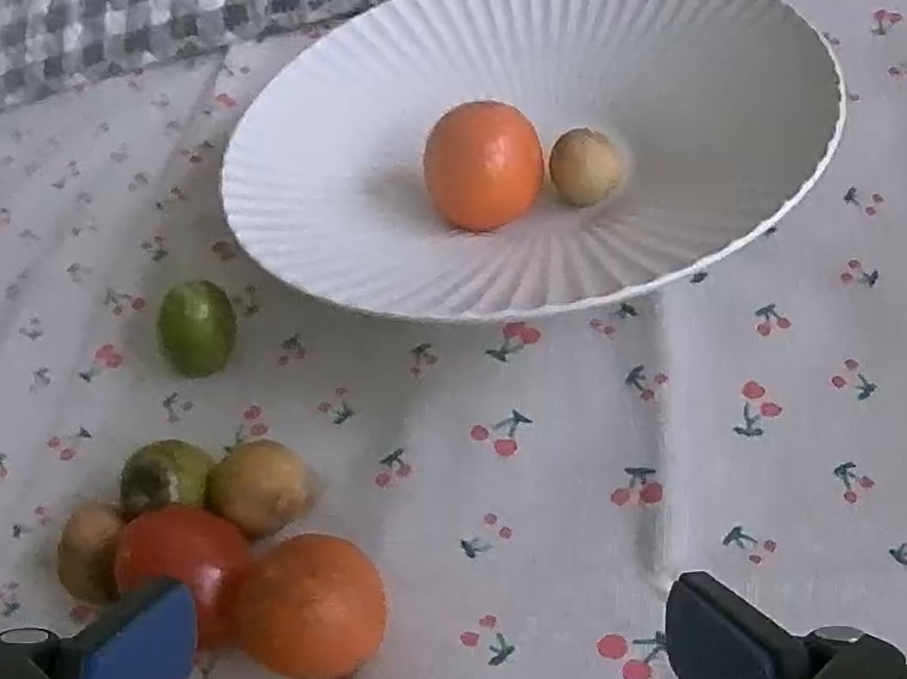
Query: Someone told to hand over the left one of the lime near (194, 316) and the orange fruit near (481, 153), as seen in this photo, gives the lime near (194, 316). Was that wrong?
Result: no
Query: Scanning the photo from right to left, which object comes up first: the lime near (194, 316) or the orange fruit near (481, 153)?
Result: the orange fruit
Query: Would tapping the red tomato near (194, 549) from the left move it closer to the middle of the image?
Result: yes
